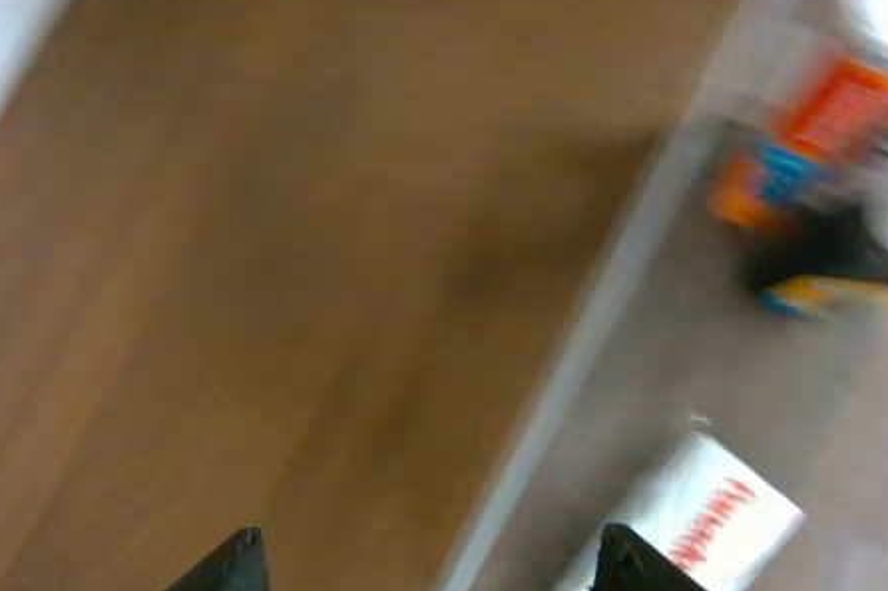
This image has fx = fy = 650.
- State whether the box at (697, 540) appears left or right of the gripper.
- right
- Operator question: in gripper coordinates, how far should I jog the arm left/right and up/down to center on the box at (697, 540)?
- 10.6 cm right / 11.9 cm down
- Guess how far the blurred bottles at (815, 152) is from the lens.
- roughly 23.4 cm
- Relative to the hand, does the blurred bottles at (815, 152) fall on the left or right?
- right
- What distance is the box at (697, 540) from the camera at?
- roughly 26.2 cm
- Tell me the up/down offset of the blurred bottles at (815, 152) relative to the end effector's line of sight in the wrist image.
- 2.8 cm up
